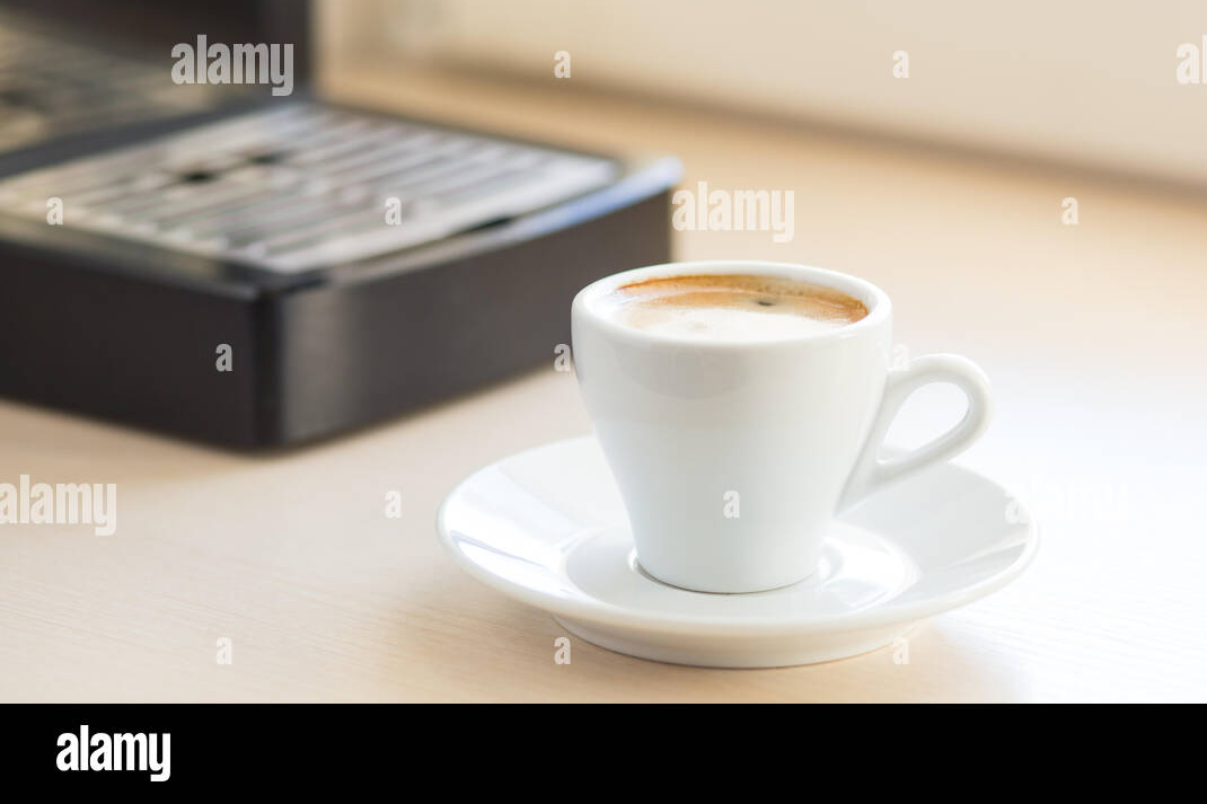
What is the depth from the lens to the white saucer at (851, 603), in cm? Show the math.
Edge pixels: (438, 528), (1025, 569)
True span across the line of sight ≈ 12.4 cm
Span in the image = √((1025 - 438)² + (569 - 528)²) = 588 px
Focal length ≈ 3820 px
Distance from the camera = focal length · true span / span in the image = 3820 · 12.4 / 588 = 80.6 cm
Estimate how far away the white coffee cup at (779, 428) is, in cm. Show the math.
Edge pixels: (580, 394), (989, 394)
True span across the line of sight ≈ 8.5 cm
Span in the image = 989 - 580 = 409 px
Distance from the camera = focal length · true span / span in the image = 3820 · 8.5 / 409 = 79.4 cm
